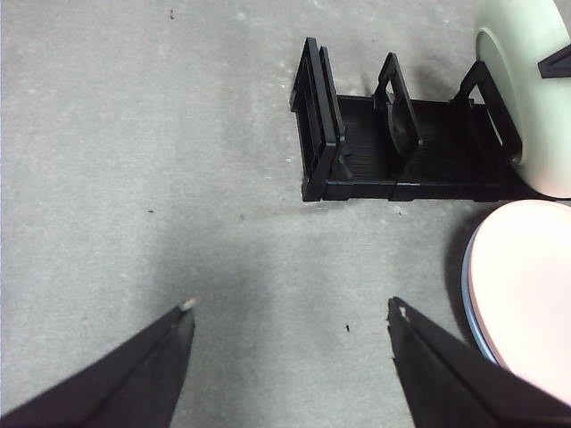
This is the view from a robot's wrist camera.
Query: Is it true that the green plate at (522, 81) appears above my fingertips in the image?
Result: Yes
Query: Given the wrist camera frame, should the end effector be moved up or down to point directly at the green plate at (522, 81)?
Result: Up
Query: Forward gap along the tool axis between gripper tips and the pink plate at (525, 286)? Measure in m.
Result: 0.208 metres
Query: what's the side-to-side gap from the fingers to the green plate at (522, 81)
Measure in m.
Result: Right by 0.164 metres
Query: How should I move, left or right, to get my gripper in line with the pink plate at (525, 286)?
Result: Right
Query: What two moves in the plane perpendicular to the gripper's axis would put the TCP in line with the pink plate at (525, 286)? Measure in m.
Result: Right by 0.204 metres and down by 0.114 metres
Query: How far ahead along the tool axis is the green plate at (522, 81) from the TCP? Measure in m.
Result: 0.202 metres
